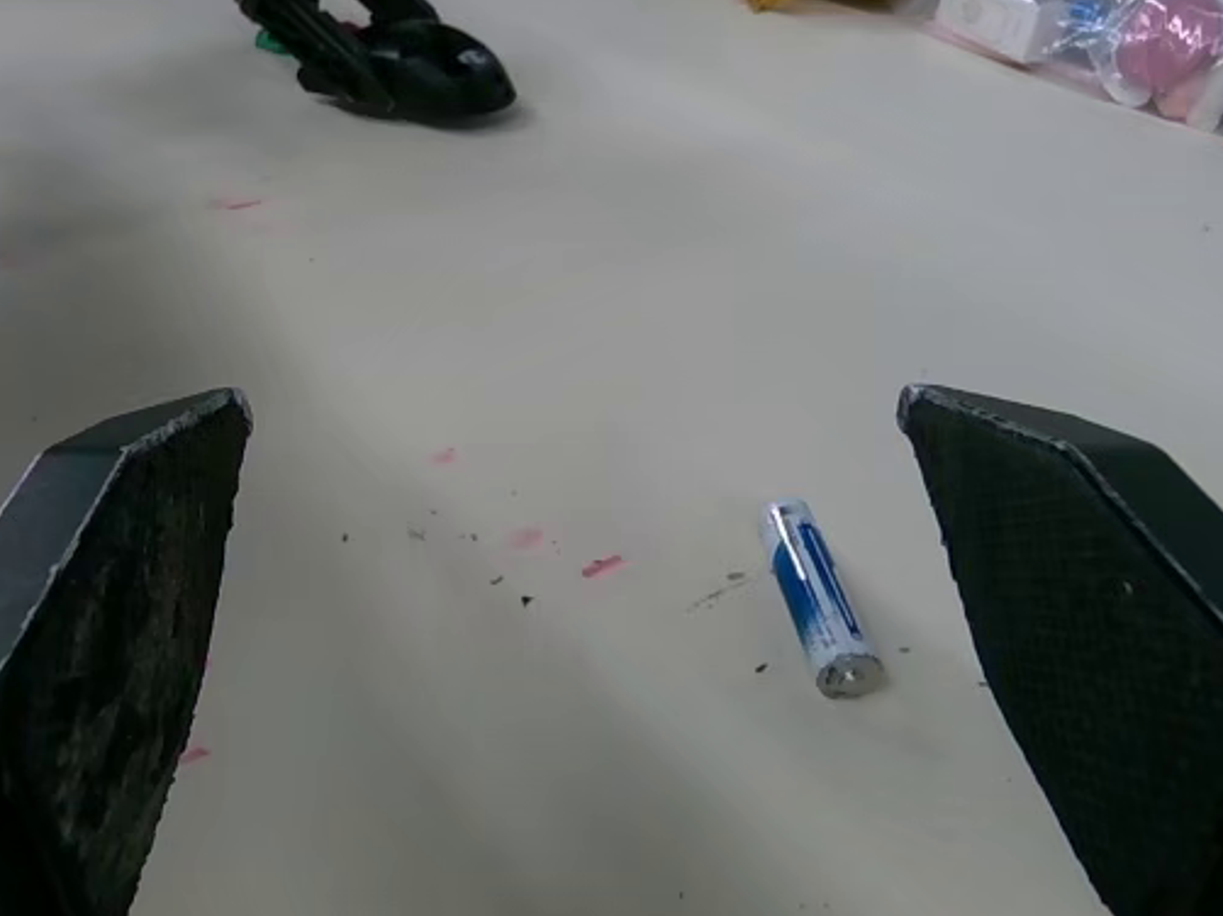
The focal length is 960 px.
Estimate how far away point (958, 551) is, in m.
0.093
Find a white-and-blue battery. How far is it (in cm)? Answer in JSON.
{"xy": [844, 663], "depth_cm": 19.3}
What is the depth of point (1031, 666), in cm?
7.9
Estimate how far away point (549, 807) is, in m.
0.173
